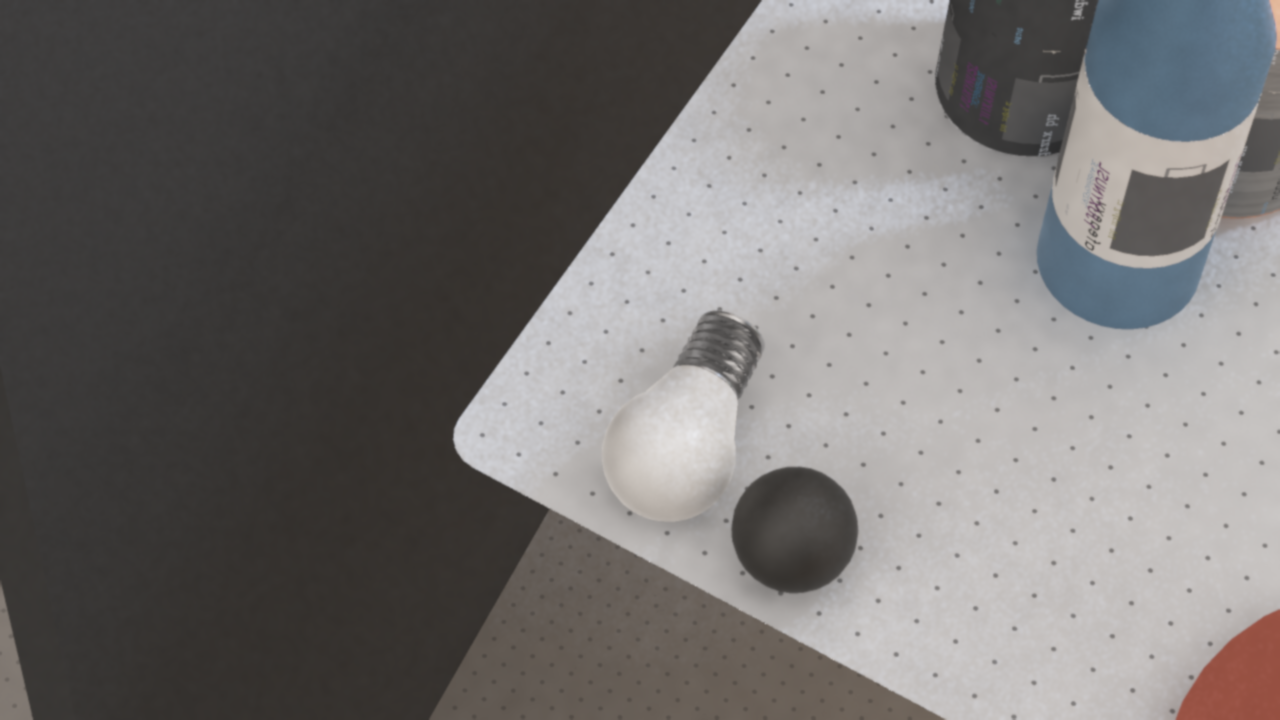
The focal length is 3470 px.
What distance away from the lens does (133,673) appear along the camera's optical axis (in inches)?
51.68

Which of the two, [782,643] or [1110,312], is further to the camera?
[782,643]

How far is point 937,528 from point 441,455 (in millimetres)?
467

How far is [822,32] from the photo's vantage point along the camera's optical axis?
1308mm

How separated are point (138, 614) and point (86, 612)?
0.058 metres

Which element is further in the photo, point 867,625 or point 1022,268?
point 1022,268

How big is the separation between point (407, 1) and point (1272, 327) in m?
0.340

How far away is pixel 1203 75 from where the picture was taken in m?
1.120

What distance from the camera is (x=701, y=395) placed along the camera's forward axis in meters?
1.174

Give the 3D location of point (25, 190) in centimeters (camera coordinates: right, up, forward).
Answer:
(-18.1, 5.0, 102.6)

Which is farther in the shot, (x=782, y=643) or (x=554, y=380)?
(x=782, y=643)

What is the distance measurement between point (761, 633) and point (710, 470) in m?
0.704

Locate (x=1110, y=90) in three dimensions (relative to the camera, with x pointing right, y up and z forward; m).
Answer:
(0.155, 0.089, 1.143)

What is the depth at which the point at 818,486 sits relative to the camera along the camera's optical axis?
115.6 cm

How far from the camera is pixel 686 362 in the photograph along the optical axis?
1.192 metres

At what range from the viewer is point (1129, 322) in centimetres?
123.9

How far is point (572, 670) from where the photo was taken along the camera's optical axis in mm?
1841
